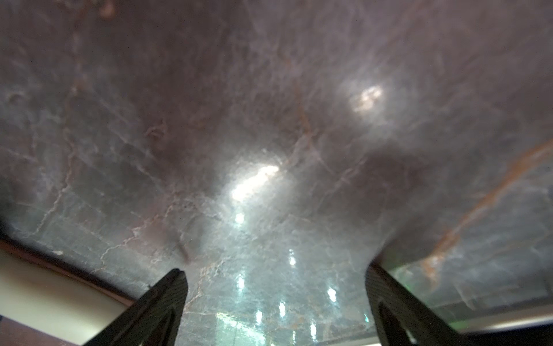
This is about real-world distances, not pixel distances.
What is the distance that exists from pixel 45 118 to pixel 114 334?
0.222 ft

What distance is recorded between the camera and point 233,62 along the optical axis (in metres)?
0.050

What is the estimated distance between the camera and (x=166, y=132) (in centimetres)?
6.3

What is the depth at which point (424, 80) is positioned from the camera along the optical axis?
4.9 cm

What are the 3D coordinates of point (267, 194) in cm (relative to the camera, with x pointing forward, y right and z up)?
(7.4, -0.2, -0.8)

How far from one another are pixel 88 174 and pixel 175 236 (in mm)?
41

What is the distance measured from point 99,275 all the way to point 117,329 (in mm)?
84

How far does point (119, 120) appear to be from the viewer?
62 millimetres

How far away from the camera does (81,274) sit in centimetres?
12.1

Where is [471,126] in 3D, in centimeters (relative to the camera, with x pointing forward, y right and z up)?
(5.5, 5.6, 1.2)

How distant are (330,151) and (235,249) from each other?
6.4 cm

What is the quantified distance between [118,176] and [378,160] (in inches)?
3.72

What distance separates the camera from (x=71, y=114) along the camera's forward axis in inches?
2.42

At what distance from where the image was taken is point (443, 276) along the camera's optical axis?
0.095 m

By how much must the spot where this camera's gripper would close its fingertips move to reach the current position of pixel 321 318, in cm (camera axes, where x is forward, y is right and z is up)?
(3.7, 3.2, -4.2)

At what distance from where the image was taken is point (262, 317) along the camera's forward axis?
138 mm

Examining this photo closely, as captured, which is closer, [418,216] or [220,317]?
[418,216]

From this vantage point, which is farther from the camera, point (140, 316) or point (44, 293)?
point (44, 293)

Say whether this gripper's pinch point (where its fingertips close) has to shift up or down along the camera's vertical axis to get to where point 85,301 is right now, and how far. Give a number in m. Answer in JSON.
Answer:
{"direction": "down", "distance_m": 0.021}

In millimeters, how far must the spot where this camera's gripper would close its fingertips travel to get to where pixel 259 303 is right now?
42

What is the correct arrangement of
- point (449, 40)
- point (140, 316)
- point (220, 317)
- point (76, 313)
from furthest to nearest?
point (220, 317) → point (76, 313) → point (140, 316) → point (449, 40)

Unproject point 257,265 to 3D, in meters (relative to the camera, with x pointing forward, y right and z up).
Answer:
(0.102, -0.008, -0.046)

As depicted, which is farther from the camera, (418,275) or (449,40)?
(418,275)

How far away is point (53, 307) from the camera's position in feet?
0.351

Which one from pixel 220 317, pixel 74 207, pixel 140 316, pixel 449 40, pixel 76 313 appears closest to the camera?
pixel 449 40

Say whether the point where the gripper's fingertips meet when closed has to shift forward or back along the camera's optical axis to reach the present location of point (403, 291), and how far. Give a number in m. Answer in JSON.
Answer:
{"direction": "back", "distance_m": 0.020}
